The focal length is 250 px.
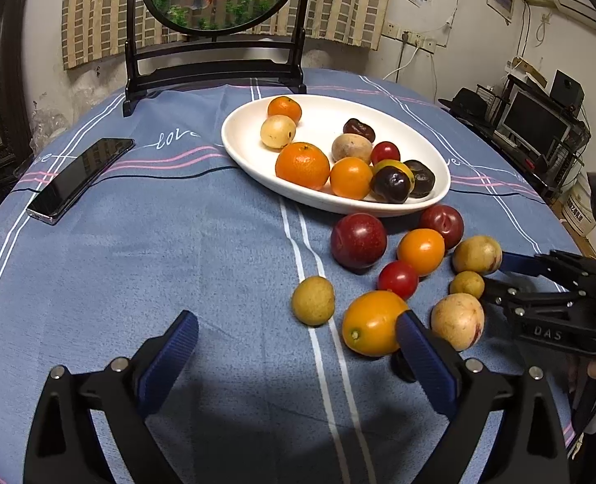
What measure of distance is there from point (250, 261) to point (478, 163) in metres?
0.410

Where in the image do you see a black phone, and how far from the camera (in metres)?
[82, 180], 0.195 metres

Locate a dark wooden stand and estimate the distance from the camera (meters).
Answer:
(213,73), 0.400 meters

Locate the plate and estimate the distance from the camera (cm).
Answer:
(246, 144), 25.4 cm

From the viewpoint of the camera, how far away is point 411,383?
0.400ft

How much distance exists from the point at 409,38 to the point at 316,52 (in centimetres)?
50.4

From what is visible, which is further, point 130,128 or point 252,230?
point 130,128

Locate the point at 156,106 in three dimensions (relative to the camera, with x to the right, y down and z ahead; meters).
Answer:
(-0.252, -0.242, 0.352)

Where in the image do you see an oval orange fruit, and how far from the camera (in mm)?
(372,323), 116 mm

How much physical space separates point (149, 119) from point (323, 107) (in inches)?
10.66

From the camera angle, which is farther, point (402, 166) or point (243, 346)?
point (402, 166)

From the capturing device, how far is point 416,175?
0.220 metres

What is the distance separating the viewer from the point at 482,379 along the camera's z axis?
0.056m

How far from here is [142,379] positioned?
6.0 cm

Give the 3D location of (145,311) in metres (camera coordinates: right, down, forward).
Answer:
(-0.093, 0.043, 0.131)

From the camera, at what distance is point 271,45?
15.38 inches

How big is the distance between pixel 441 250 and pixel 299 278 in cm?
10.6

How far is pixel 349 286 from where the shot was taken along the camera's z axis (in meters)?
0.160

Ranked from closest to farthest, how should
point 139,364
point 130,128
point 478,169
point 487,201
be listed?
1. point 139,364
2. point 487,201
3. point 130,128
4. point 478,169

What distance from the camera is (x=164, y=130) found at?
27.8cm

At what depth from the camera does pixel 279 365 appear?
0.406 ft
